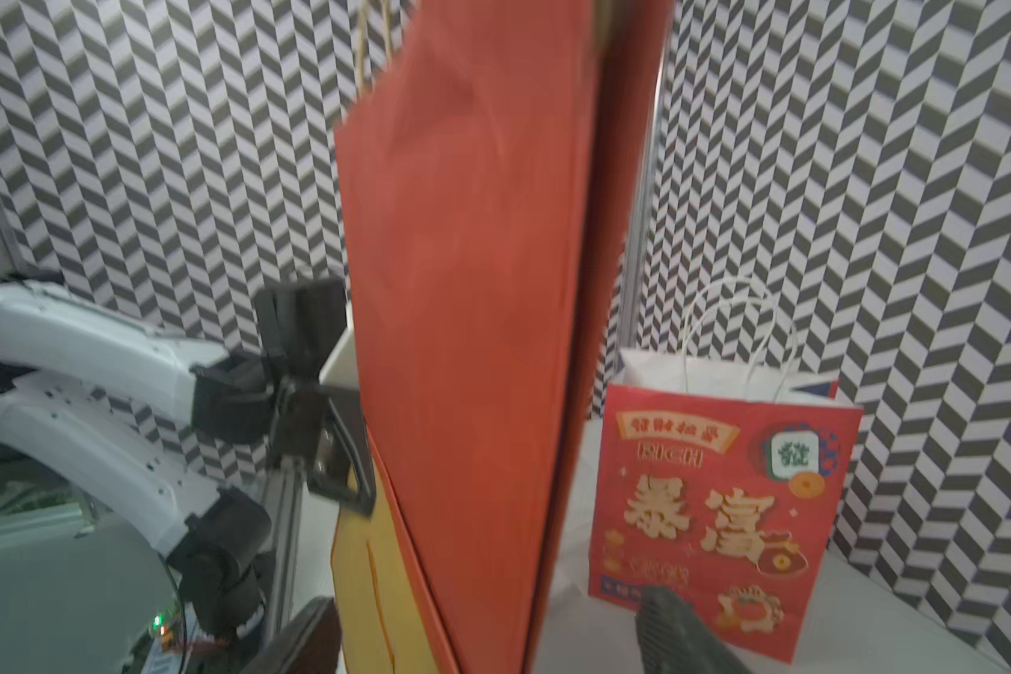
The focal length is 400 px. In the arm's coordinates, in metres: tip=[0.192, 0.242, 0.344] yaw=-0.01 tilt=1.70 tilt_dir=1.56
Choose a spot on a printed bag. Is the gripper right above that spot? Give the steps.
Printed bag: pixel (718, 512)
Where the gripper would land: (480, 610)
Error right in the picture ≈ 0.243 m
Error up in the picture ≈ 0.257 m
Picture right, in the arm's axes = (cos(yaw), sin(yaw)) = (cos(-0.01), sin(-0.01)) = (1.000, -0.010)
Picture up, in the arm's axes = (-sin(yaw), cos(yaw)) = (0.010, 1.000)
Move = error right × picture right + error up × picture up = 0.243 × (1.000, -0.010) + 0.257 × (0.010, 1.000) = (0.246, 0.255) m
Target = tip + move = (0.192, 0.242) + (0.246, 0.255) = (0.438, 0.497) m
Distance to move = √(0.246² + 0.255²) = 0.354 m
Lined up (within 0.02 m)? 0.354 ≥ 0.02, so no
